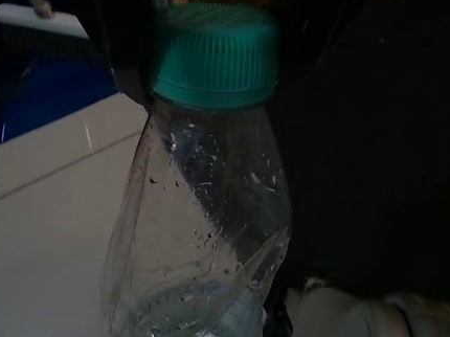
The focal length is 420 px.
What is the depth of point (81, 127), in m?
0.749
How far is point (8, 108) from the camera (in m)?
0.774
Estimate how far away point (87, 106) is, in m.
0.772
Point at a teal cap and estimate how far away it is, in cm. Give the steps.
Location: (216, 52)
Edges: (154, 52), (277, 60)
Size in pixels = √((277 − 154)² + (60 − 52)²) = 123 px
Actual size ≈ 2.4 cm
Distance = focal length × actual size / size in pixels = 420 × 2.4 / 123 = 8.2 cm
